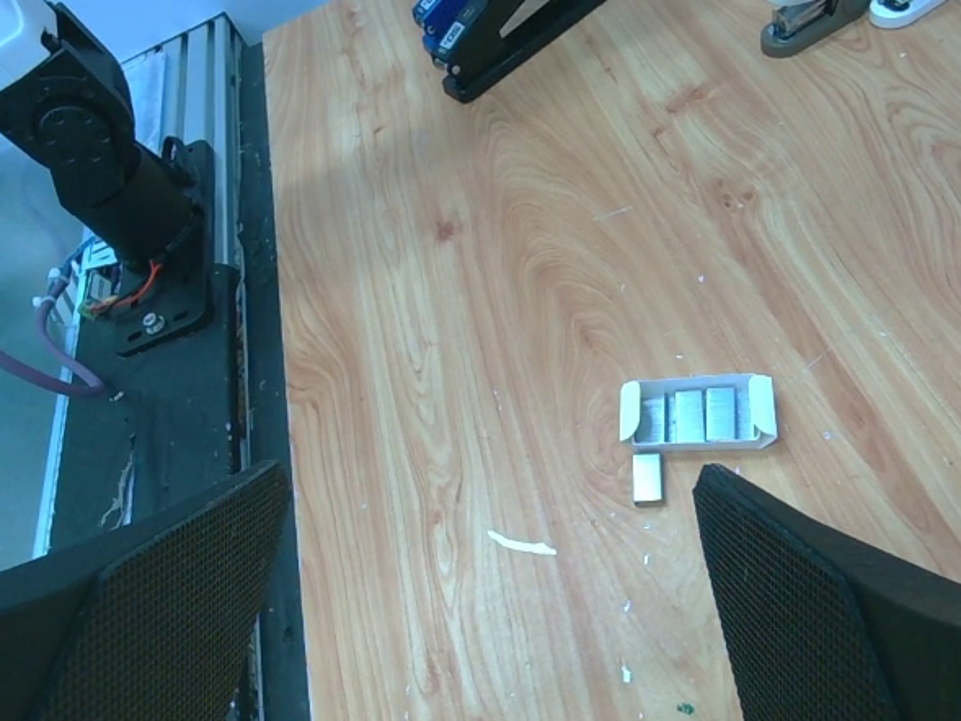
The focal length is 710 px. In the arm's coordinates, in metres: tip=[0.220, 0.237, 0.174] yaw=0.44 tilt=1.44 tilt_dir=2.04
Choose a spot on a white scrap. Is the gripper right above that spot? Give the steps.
White scrap: pixel (521, 545)
Going straight down, the gripper lands at: (610, 647)
Error right in the picture ~ -0.037 m
Error up in the picture ~ 0.047 m
Picture right, in the arm's axes = (cos(yaw), sin(yaw)) = (cos(0.44), sin(0.44)) = (0.905, 0.426)
Picture up, in the arm's axes = (-sin(yaw), cos(yaw)) = (-0.426, 0.905)
Move = error right * picture right + error up * picture up = -0.037 * (0.905, 0.426) + 0.047 * (-0.426, 0.905) = (-0.054, 0.027) m
Goal = tip + move = (0.220, 0.237) + (-0.054, 0.027) = (0.166, 0.264) m
Distance to move = sqrt((-0.054)**2 + 0.027**2) = 0.060 m
Lined up (within 0.02 m)? 0.060 >= 0.02, so no
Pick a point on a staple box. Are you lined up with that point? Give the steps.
Staple box: pixel (697, 413)
Going straight down, the gripper lands at: (610, 647)
Error right in the picture ~ 0.047 m
Error up in the picture ~ 0.096 m
Picture right, in the arm's axes = (cos(yaw), sin(yaw)) = (cos(0.44), sin(0.44)) = (0.905, 0.426)
Picture up, in the arm's axes = (-sin(yaw), cos(yaw)) = (-0.426, 0.905)
Move = error right * picture right + error up * picture up = 0.047 * (0.905, 0.426) + 0.096 * (-0.426, 0.905) = (0.002, 0.107) m
Goal = tip + move = (0.220, 0.237) + (0.002, 0.107) = (0.222, 0.344) m
Distance to move = sqrt(0.002**2 + 0.107**2) = 0.107 m
Lined up (within 0.02 m)? 0.107 >= 0.02, so no
